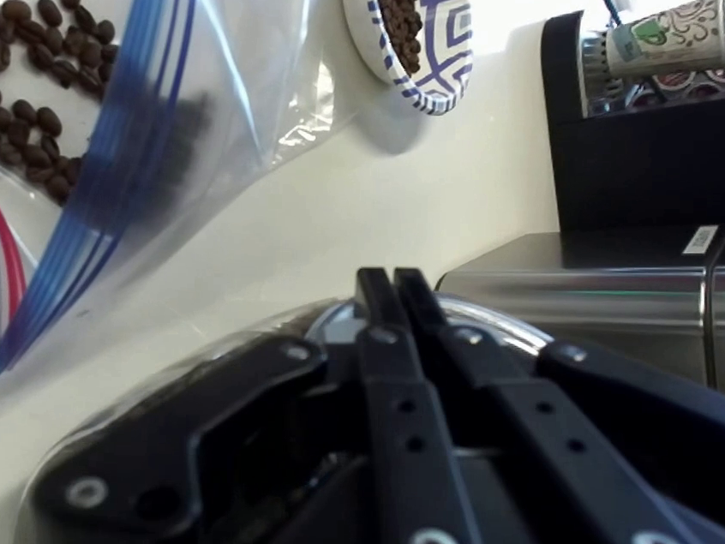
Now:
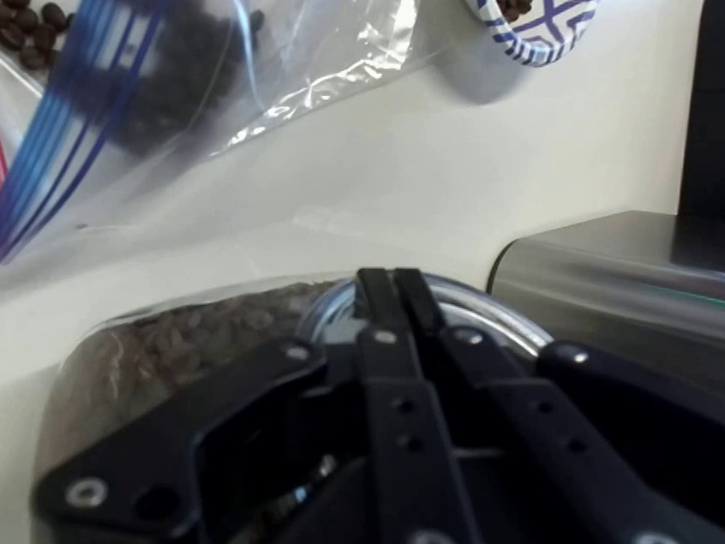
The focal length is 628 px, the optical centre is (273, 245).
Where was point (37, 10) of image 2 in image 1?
[8, 107]
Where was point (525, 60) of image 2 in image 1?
[430, 110]
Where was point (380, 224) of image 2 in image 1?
[333, 275]
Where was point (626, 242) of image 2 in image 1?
[536, 259]
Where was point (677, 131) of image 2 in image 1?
[544, 160]
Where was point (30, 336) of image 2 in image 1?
[34, 440]
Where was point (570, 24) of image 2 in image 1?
[455, 77]
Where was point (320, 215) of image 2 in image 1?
[282, 274]
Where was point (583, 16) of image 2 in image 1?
[464, 69]
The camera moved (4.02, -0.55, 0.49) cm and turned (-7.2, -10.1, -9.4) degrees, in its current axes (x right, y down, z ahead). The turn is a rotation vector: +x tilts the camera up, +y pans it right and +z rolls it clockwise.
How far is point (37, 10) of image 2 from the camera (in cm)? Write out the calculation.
Same point in image 1: (8, 107)
Lens distortion: small
Without the rotation = (8, 107) rotated by (7.2, 10.1, 9.4) degrees = (154, -1)
Parallax in x = 154 - 37 = 117 px
Pixels from centre = 154 - 273 = -119 px
Depth = (focal length * move right - pixels from centre * move ahead) / parallax = (628 * 4.02 - (-119) * 0.49) / 117 = (2524.56 - (-58.31)) / 117 = 2582.87 / 117 = 22.1 cm
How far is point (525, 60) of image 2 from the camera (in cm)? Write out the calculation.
Same point in image 1: (430, 110)
Lens distortion: small
Without the rotation = (430, 110) rotated by (7.2, 10.1, 9.4) degrees = (592, 53)
Parallax in x = 592 - 525 = 67 px
Pixels from centre = 592 - 273 = 319 px
Depth = (focal length * move right - pixels from centre * move ahead) / parallax = (628 * 4.02 - 319 * 0.49) / 67 = (2524.56 - 156.31) / 67 = 2368.25 / 67 = 35.3 cm
